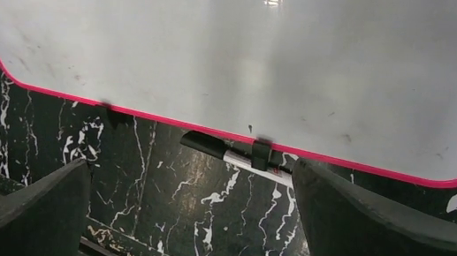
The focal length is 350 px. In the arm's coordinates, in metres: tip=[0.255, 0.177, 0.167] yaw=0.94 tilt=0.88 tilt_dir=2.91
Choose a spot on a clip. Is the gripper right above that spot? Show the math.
Clip: pixel (261, 154)
Spot straight below the gripper: (264, 138)
Offset right in the image ~ -0.003 m
Offset up in the image ~ -0.012 m
Image right, in the arm's axes = (cos(yaw), sin(yaw)) = (cos(0.94), sin(0.94)) = (0.590, 0.808)
Image up, in the arm's axes = (-sin(yaw), cos(yaw)) = (-0.808, 0.590)
Move = offset right * image right + offset up * image up = -0.003 * (0.590, 0.808) + (-0.012) * (-0.808, 0.590) = (0.008, -0.010) m
Goal = tip + move = (0.255, 0.177) + (0.008, -0.010) = (0.263, 0.167) m
Length of the move = sqrt(0.008**2 + (-0.010)**2) = 0.013 m
Lined up (within 0.02 m)? 0.013 < 0.02, so yes
